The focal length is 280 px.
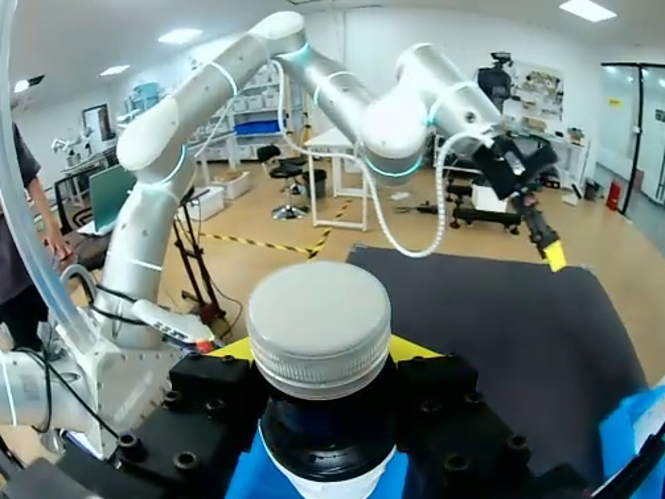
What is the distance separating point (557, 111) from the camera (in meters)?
2.842

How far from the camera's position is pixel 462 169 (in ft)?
10.145

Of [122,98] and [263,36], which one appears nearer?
[263,36]

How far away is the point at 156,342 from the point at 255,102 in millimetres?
4226

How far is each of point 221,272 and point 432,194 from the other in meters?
2.298

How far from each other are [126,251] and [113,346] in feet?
0.550

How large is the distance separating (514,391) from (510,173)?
32.0 cm

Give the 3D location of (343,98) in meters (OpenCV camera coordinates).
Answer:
(0.018, -0.272, 0.452)

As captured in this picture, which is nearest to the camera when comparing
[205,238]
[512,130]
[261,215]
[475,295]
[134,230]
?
[134,230]

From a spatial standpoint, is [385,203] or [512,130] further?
[512,130]

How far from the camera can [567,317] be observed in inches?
16.23

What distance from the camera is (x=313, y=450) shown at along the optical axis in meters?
0.082

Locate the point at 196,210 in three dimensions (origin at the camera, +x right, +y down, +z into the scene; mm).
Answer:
(-1337, -370, 2501)

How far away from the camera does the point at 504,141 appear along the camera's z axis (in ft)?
0.983

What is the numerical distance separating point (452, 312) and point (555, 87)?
15.032ft

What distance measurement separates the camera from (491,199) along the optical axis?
85.47 inches

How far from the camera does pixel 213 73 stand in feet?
1.335

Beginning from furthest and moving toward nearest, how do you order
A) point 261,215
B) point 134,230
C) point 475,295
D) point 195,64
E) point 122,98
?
point 122,98, point 195,64, point 261,215, point 475,295, point 134,230

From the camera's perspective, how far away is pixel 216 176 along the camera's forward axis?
10.699 feet

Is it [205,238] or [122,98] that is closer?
[205,238]

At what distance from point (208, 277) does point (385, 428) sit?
1.424m

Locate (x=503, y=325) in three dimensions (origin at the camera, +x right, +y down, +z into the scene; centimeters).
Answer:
(31.3, 14.5, 43.5)

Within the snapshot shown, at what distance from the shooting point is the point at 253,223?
8.136 feet
